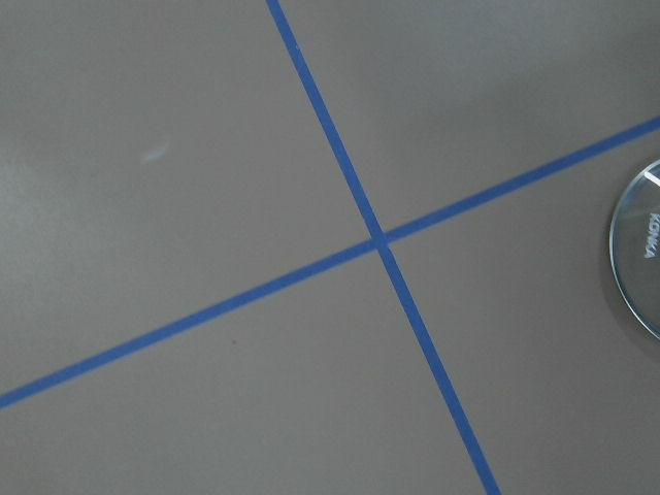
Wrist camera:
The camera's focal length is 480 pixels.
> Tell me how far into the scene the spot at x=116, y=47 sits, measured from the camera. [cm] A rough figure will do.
42
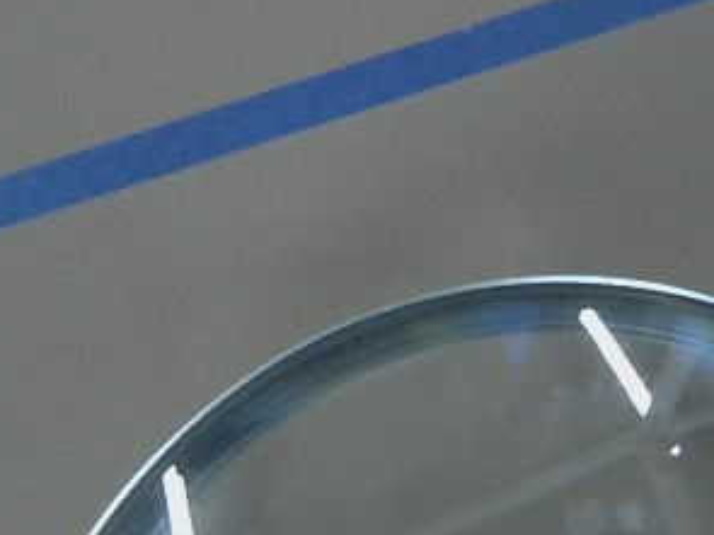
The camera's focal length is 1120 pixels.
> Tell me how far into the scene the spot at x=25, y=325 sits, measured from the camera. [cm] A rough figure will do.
24
